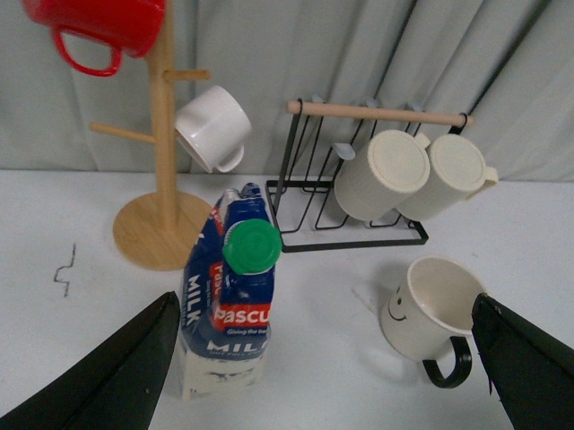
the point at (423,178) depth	38.1 cm
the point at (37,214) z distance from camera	42.6 cm
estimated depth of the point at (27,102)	38.2 cm
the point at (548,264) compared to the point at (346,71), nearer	the point at (346,71)
